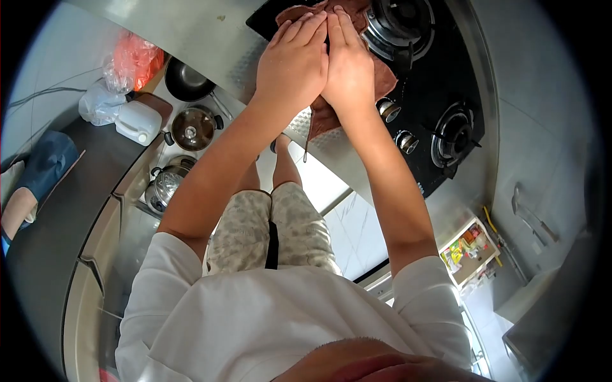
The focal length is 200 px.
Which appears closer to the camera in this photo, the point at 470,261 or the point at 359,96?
the point at 359,96

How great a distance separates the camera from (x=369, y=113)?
0.254m

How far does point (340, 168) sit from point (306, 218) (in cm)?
26.8

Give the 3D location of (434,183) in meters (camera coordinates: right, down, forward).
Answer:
(0.451, -0.011, 0.543)

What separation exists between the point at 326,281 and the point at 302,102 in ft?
0.803

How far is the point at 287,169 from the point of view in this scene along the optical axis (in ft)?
3.197

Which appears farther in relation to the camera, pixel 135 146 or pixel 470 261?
pixel 470 261

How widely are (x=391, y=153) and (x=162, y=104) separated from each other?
1.155 metres

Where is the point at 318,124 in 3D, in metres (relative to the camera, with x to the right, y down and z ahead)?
(0.038, -0.120, 0.362)

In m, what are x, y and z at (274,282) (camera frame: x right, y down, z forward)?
(-0.032, 0.122, 0.231)

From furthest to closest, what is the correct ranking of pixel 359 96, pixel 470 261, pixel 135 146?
pixel 470 261, pixel 135 146, pixel 359 96

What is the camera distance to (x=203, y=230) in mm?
278

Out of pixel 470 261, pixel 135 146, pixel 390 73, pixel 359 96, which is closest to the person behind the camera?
pixel 359 96

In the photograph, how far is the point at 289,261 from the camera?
0.520 metres

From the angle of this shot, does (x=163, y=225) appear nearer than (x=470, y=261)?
Yes

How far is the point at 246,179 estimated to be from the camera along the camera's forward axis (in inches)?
37.47

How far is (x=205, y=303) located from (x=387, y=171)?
0.997 ft

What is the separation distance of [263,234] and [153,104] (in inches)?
37.57

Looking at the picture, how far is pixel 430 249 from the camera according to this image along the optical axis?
0.276 meters

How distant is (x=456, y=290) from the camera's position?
20.2 centimetres

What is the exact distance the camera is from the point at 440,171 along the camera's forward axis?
51.6cm

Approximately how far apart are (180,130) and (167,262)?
0.949 meters

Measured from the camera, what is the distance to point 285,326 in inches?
6.04
